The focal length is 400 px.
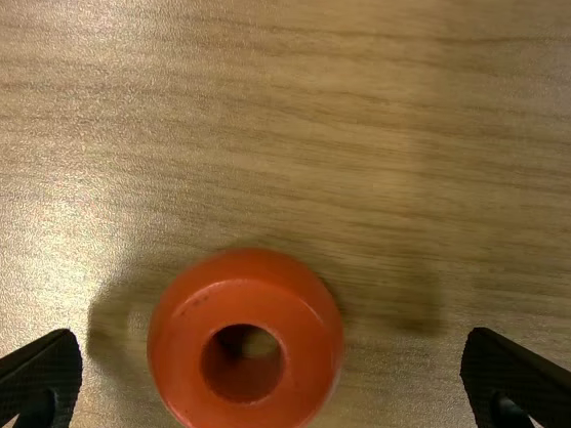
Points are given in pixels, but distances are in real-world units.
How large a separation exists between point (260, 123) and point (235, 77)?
1.2 centimetres

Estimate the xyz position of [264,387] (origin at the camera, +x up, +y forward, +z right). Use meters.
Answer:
(-0.038, 0.086, -0.004)

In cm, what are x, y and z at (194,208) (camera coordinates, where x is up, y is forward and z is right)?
(0.1, 9.6, -2.2)

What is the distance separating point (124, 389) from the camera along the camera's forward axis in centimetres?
10.2

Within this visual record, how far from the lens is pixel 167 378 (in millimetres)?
83

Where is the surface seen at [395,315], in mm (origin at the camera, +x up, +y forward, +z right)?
(-26, 102, 28)

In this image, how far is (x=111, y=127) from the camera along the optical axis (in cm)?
9.3

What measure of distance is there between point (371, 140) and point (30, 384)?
3.52 inches

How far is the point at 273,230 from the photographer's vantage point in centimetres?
9.8

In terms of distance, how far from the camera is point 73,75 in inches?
3.57

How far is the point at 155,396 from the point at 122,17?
94 millimetres

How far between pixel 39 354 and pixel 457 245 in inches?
3.83

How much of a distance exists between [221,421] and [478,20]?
0.350 ft

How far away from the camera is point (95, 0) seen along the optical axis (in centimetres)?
8.9

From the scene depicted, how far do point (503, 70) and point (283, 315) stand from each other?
77 millimetres

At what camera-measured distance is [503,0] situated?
0.305 ft

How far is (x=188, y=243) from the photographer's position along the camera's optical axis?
9.7 cm

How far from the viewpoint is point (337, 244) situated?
0.099m
